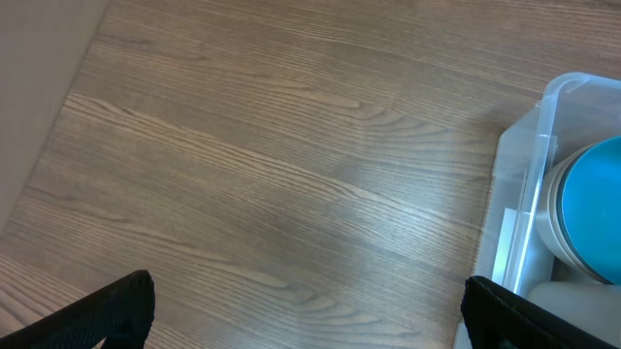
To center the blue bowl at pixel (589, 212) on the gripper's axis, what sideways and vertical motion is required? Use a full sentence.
Aligning the claw with the blue bowl at pixel (589, 212) in the gripper's own frame takes 11.8 inches right and 4.4 inches down.

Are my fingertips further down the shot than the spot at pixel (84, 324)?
No.

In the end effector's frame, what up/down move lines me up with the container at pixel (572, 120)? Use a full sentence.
The TCP, moving up or down in the gripper frame to center on the container at pixel (572, 120), needs to go 1.2 inches down.

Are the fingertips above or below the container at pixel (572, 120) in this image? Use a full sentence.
In the image, the fingertips are below the container at pixel (572, 120).

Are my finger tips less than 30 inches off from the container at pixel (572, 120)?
yes

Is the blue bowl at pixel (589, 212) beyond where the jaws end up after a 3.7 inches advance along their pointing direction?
yes

